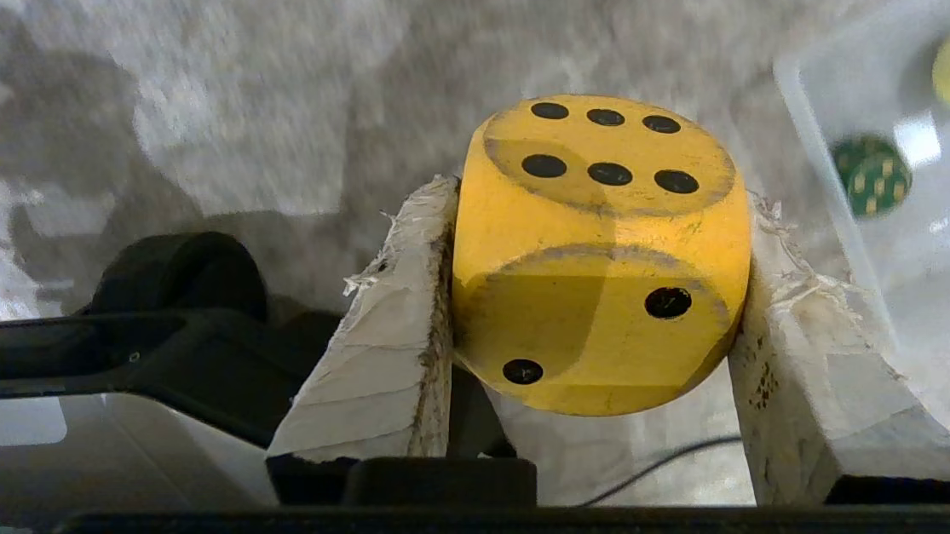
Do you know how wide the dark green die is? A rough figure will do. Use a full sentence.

From the image, the width of the dark green die is estimated at 5 cm.

